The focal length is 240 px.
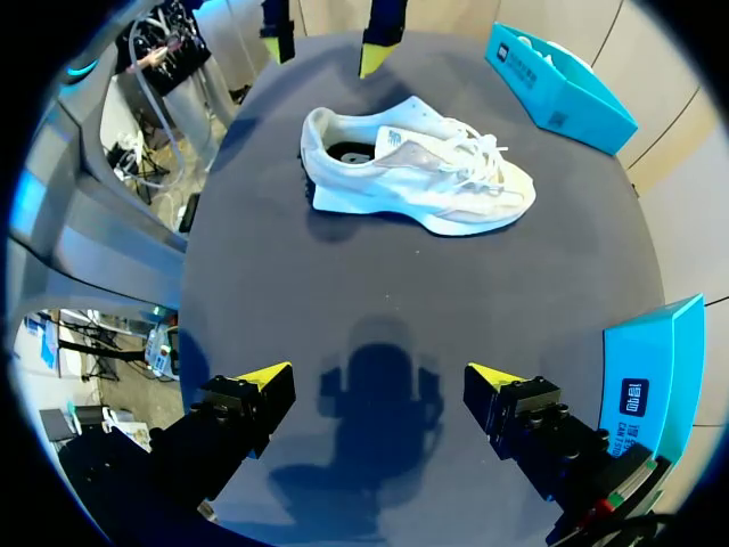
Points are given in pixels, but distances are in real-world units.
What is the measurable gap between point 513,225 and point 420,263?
0.146m

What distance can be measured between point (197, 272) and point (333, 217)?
220 millimetres

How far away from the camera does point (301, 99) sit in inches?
14.23

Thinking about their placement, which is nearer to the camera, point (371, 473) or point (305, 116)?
point (371, 473)

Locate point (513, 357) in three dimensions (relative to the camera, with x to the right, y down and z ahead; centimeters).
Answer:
(15.9, 9.2, 24.5)

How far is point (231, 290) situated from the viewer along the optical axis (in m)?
0.271

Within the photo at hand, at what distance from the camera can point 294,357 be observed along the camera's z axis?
0.825ft

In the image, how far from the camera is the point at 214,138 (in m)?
1.046

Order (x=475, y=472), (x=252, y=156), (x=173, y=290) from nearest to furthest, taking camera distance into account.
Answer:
1. (x=475, y=472)
2. (x=252, y=156)
3. (x=173, y=290)

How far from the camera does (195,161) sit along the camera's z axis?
129.9 centimetres

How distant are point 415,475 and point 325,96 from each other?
63.0 centimetres

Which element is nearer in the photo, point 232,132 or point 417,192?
point 417,192

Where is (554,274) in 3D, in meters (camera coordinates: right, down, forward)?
(0.240, -0.009, 0.268)

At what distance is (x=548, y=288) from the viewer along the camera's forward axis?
0.865 ft

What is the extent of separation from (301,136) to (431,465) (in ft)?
1.670

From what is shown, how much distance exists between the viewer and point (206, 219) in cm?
29.9

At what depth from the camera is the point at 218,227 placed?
29.4cm

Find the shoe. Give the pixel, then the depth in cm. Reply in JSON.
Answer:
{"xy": [416, 171], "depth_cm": 21.1}
